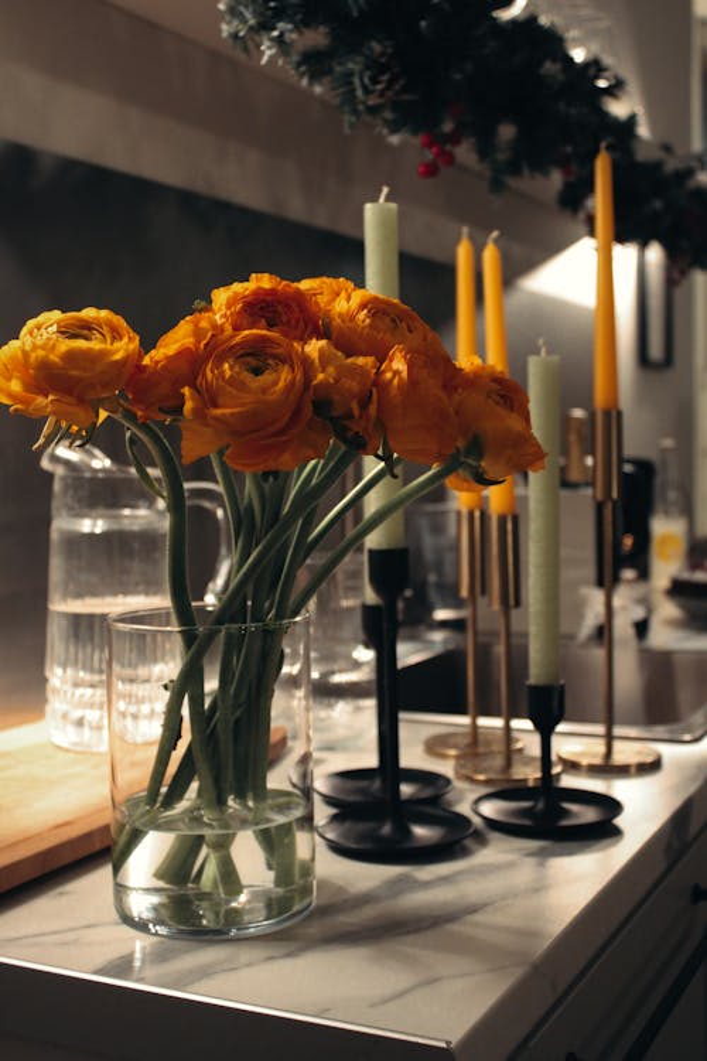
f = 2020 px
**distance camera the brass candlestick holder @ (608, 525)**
5.2ft

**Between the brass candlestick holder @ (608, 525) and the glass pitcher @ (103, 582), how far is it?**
1.3ft

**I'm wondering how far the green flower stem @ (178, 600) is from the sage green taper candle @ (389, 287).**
0.9ft

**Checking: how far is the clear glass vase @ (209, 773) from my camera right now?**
3.9ft

